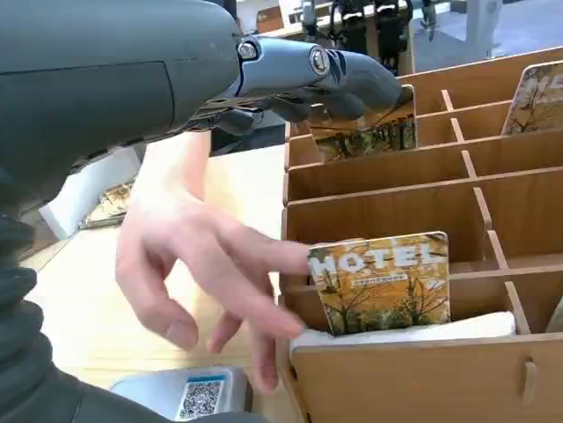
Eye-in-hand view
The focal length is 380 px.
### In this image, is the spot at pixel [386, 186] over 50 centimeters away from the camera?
no

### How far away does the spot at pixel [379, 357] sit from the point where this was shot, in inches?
About 6.0 inches from the camera.

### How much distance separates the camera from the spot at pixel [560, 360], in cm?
I'd estimate 13.7 centimeters.

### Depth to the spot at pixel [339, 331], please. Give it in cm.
Roughly 17.0 centimeters from the viewpoint.

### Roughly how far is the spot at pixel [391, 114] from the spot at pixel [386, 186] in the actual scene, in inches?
Somewhere around 1.8 inches.

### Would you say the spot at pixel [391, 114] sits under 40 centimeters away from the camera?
yes

